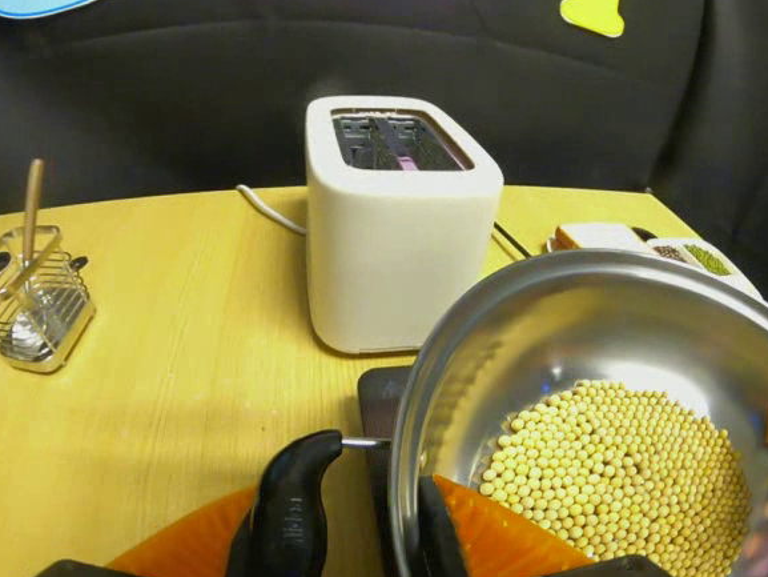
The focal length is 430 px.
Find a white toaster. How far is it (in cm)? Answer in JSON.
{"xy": [405, 180], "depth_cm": 23.8}
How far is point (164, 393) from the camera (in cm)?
30.5
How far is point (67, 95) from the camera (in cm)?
46.3
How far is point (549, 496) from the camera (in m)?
0.169
